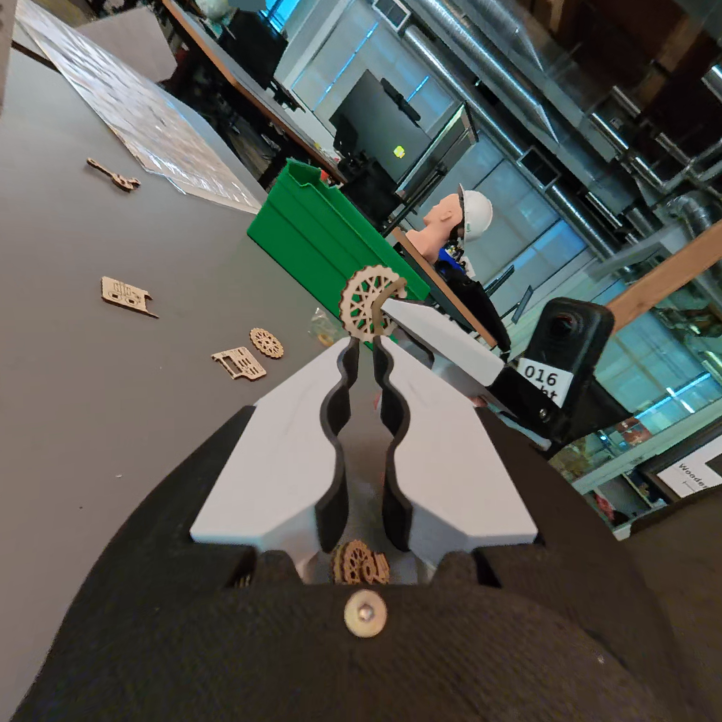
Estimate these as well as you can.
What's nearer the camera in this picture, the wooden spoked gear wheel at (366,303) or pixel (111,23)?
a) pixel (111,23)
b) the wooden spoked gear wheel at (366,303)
b
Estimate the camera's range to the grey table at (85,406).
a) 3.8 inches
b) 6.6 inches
b
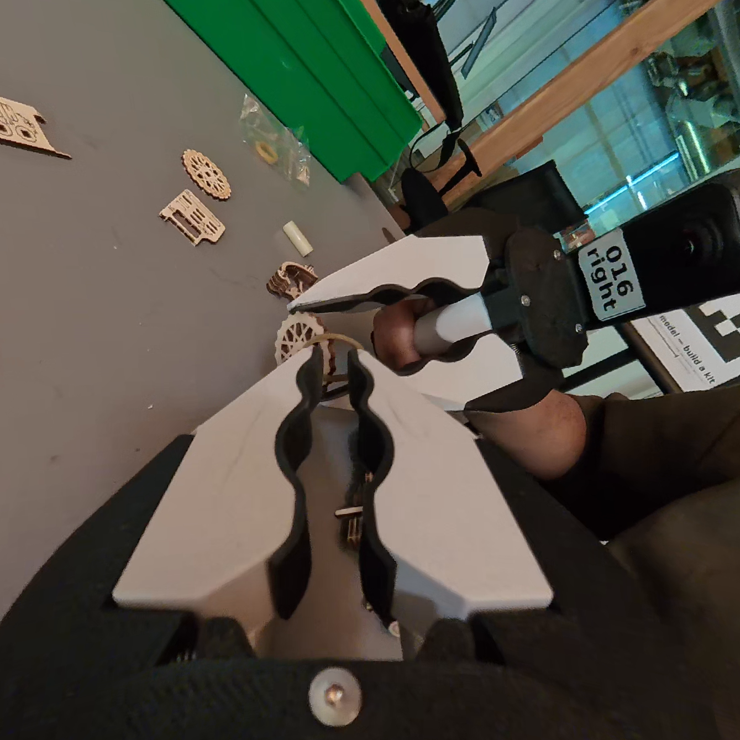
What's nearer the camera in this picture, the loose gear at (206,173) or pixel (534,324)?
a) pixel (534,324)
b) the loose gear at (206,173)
a
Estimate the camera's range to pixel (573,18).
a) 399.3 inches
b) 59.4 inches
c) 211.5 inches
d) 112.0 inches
c
